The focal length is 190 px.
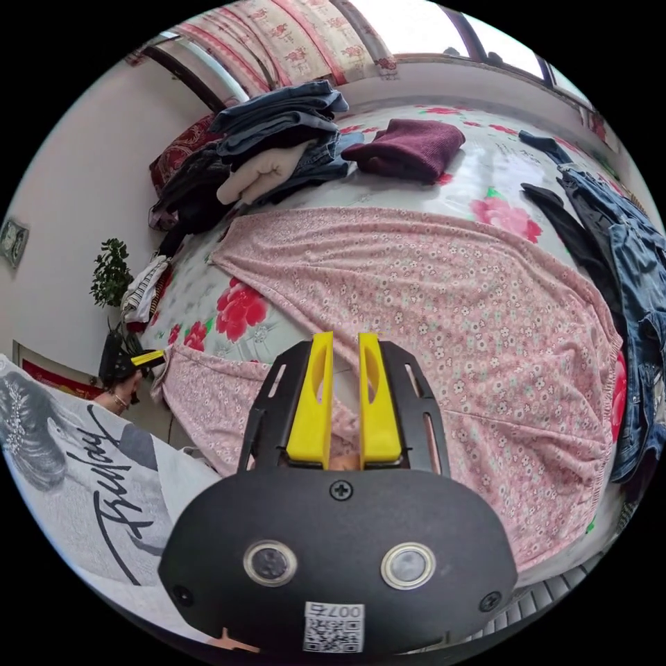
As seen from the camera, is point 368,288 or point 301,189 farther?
point 301,189

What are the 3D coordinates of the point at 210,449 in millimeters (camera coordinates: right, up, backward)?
(-226, -201, -285)

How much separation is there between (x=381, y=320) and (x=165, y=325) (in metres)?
0.762

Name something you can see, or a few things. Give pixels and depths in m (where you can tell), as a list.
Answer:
- flowered bed (486, 166)
- denim jacket (642, 264)
- black garment (569, 222)
- pink floral pajama pants (416, 291): 0.239 m
- maroon sweater (408, 146)

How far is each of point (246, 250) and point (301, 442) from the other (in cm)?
52.9

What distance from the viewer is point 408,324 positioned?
23.0 centimetres

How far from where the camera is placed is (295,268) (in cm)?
32.0

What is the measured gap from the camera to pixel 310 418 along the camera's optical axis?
0.233ft

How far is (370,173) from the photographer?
0.380 meters

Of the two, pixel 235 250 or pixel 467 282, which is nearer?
pixel 467 282

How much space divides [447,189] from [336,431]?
48.3cm

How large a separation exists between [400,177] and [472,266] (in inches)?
11.33

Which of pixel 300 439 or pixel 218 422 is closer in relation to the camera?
pixel 300 439

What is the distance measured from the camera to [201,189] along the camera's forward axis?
504 millimetres

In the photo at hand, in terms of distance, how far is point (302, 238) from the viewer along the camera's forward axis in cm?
38.1

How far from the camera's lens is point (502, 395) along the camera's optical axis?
159 mm

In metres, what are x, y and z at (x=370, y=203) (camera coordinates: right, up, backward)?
(0.077, 0.283, -0.345)

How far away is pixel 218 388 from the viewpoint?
329 millimetres
